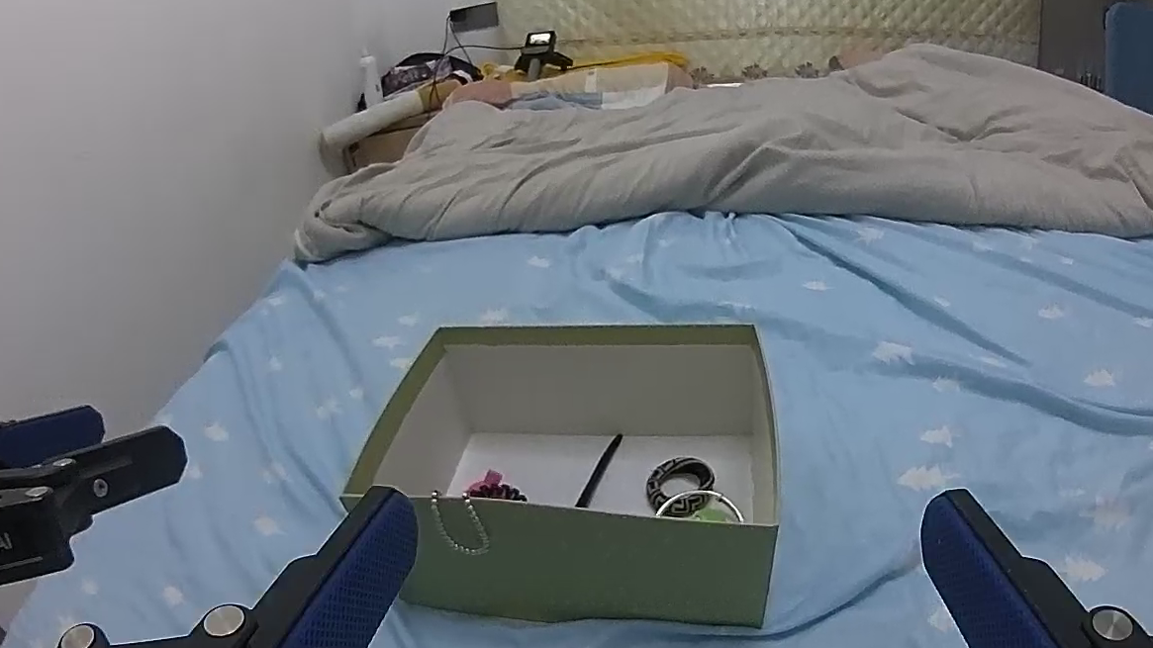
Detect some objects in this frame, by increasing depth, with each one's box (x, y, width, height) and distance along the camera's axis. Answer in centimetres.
1. silver ring bangle: [653, 489, 93, 35]; 40.6 cm
2. black bracelet: [645, 457, 71, 61]; 43.2 cm
3. green box: [342, 324, 437, 302]; 46.2 cm

